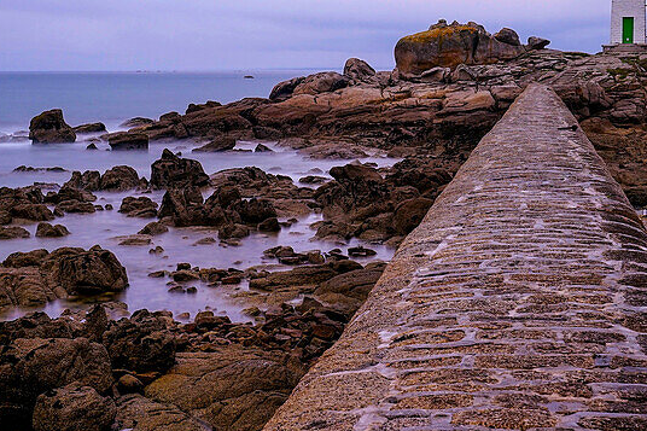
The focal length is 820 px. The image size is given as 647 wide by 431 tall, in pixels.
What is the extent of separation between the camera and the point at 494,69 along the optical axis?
113 ft

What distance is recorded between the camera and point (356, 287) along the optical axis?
32.3 ft

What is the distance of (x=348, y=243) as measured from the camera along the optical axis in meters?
13.4

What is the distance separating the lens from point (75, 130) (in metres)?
41.0

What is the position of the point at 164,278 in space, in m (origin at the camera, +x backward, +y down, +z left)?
(-11.36, 0.86, 2.21)

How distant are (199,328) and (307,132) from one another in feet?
82.9

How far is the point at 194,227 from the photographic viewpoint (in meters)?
15.1

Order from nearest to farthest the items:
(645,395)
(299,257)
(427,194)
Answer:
(645,395) → (299,257) → (427,194)

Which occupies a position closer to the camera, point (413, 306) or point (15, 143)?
point (413, 306)

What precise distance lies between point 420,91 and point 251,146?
7.26 m

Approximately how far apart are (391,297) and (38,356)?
334 cm

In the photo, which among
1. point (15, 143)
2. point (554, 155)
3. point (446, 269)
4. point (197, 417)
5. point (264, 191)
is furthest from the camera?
point (15, 143)

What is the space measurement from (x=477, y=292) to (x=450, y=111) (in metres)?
26.3

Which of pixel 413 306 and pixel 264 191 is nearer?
pixel 413 306

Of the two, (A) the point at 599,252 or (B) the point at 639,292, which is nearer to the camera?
(B) the point at 639,292

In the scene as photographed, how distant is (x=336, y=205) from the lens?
53.4 ft

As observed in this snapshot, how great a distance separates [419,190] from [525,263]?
472 inches

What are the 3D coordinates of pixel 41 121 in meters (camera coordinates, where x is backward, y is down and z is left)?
(-38.35, -4.49, 13.44)

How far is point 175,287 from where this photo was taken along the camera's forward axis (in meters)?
10.7

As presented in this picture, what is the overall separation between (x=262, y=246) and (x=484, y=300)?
32.0 ft

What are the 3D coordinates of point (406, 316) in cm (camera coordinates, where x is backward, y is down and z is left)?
(-391, 47, -39)

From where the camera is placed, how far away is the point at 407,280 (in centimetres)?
462

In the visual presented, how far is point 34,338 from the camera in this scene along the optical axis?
6779mm
